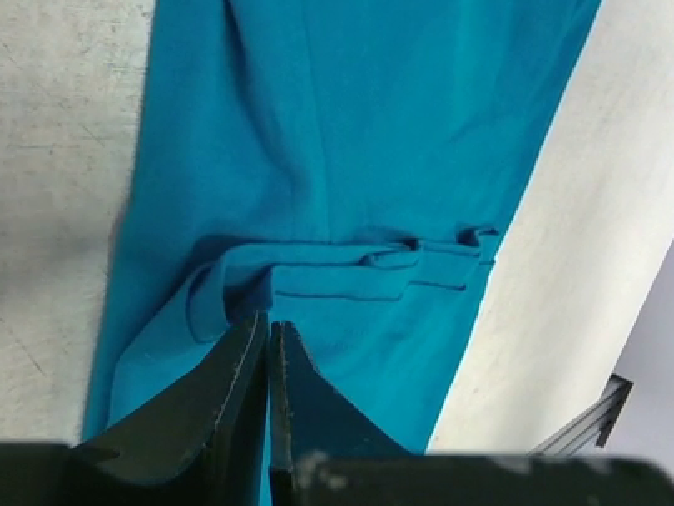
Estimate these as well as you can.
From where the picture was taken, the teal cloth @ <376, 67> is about 0.19 m away.
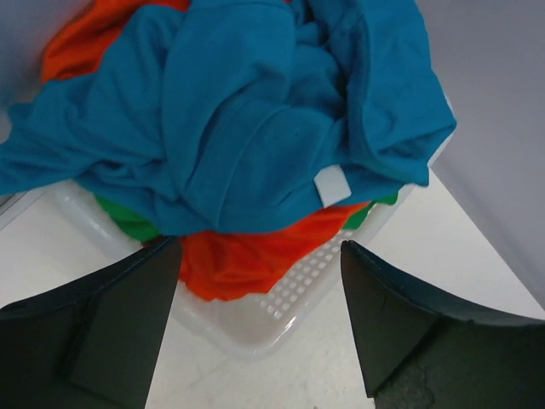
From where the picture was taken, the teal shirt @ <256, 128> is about 0.18 m away.
